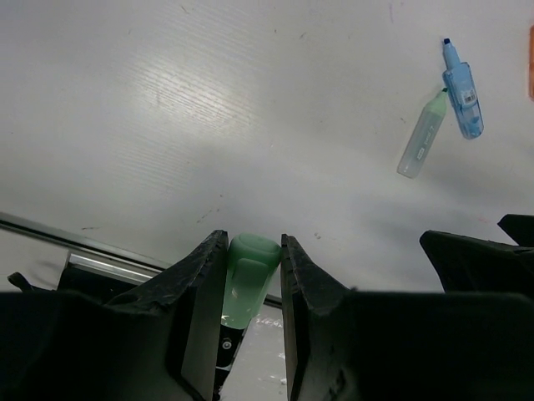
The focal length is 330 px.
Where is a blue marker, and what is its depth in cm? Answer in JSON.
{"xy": [456, 77], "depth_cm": 35.2}
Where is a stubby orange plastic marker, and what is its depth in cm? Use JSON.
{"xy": [531, 89], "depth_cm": 38.0}
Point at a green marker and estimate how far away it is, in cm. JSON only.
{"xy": [254, 255], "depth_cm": 13.4}
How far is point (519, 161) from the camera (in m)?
0.397
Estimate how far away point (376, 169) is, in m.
0.371
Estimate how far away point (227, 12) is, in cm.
31.5
